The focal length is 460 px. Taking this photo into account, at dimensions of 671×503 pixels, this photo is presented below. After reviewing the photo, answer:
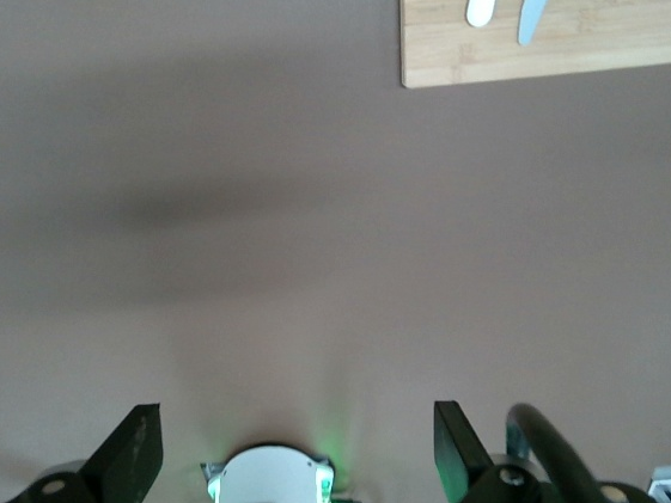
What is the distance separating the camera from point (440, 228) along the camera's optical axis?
52.3cm

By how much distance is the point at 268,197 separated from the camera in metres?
0.488

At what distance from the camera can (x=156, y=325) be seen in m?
0.557

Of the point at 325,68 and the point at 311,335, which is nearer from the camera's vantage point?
the point at 325,68

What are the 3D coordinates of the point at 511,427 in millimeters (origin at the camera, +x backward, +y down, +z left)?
(-124, 47, -47)

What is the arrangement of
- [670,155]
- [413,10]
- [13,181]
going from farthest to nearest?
1. [670,155]
2. [13,181]
3. [413,10]

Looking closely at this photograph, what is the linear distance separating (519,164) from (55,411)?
2.164 feet

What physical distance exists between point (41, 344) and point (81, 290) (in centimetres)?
10.2

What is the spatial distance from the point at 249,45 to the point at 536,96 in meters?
0.283

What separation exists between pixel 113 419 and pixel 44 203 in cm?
32.1

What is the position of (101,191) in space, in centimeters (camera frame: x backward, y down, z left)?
(-47.0, -6.2, 24.2)

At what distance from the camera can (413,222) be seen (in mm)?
516

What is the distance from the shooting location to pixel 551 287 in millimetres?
576

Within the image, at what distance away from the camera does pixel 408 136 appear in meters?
0.468

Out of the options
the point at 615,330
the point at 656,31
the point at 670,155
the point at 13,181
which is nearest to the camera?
the point at 656,31

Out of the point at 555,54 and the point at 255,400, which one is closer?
the point at 555,54

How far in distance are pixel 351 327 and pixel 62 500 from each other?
490 mm

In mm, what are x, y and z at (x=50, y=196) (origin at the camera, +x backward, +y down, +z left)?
(-468, -57, 294)

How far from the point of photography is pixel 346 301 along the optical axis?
1.842 feet

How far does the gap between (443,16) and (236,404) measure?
0.528 metres

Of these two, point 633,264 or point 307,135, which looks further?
point 633,264

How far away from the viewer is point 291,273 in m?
0.536

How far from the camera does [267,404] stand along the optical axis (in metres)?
0.636
